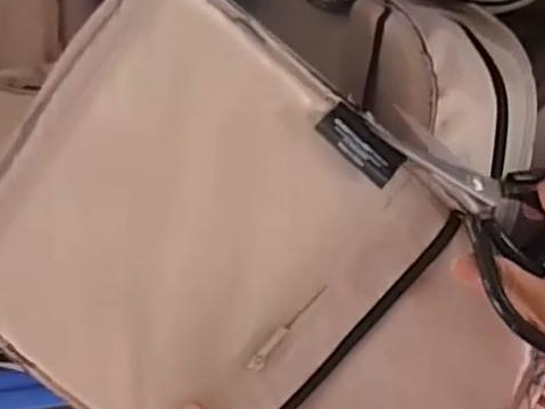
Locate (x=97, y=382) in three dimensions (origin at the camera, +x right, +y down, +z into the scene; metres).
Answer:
(-0.122, 0.124, 0.518)

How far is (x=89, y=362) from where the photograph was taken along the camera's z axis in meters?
0.517

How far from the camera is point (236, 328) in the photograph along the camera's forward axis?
51.0cm

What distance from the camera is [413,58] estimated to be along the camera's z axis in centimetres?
59.3

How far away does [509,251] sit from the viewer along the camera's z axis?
447mm

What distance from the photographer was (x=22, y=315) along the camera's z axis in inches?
20.47

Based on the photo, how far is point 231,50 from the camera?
0.481 metres

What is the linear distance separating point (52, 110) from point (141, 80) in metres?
0.067

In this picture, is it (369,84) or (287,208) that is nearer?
(287,208)

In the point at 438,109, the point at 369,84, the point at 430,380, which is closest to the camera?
the point at 430,380

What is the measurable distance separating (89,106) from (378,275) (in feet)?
0.717

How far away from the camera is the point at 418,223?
0.473 metres

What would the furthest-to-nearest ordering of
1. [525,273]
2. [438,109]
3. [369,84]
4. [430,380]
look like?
[369,84]
[438,109]
[430,380]
[525,273]

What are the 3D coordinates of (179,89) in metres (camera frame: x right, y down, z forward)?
(-0.059, -0.073, 0.491)

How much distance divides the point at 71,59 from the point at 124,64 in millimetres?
41

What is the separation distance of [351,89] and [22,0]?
0.354 meters

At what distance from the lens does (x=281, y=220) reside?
49.4 centimetres

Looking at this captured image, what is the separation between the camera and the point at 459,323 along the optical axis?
18.34 inches

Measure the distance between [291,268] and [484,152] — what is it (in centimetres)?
20.7

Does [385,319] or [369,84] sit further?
[369,84]

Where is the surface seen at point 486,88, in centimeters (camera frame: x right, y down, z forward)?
(17.0, -9.2, 60.7)

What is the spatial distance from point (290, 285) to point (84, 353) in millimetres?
150

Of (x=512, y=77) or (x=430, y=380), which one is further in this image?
(x=512, y=77)
